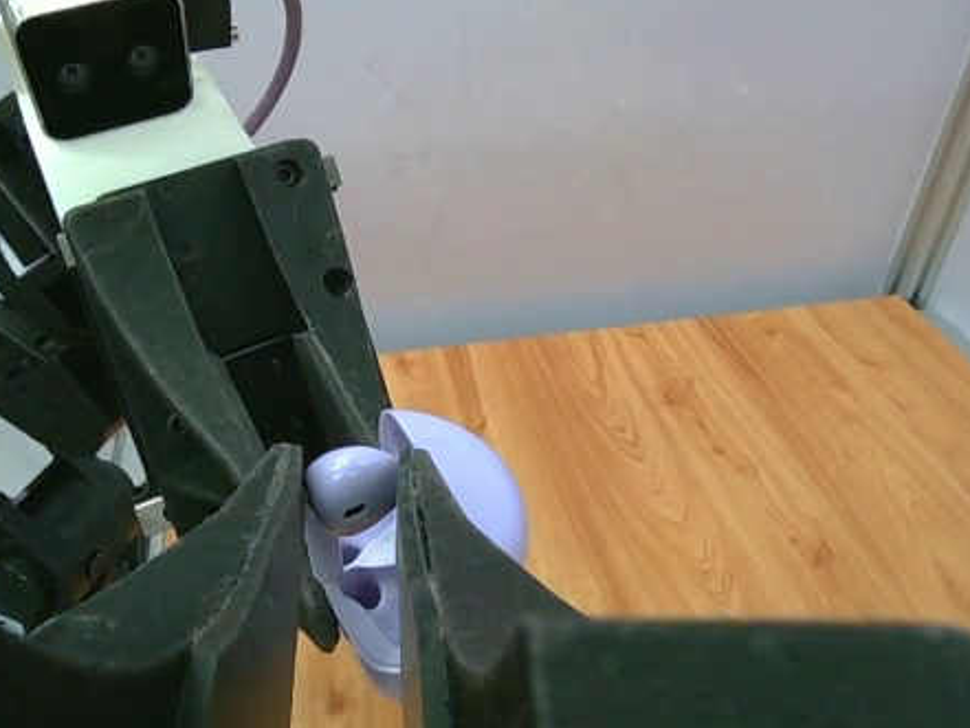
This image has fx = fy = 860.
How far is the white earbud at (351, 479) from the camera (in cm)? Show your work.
True size ~ 1.6 cm
Endpoints: (351, 447), (351, 533)
Size in the image = 533 - 447 = 86 px
Distance from the camera = focal length * true size / size in the image = 860 * 1.6 / 86 = 16.0 cm
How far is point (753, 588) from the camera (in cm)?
58.0
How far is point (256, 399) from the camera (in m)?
0.24
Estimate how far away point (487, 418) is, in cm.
72.5
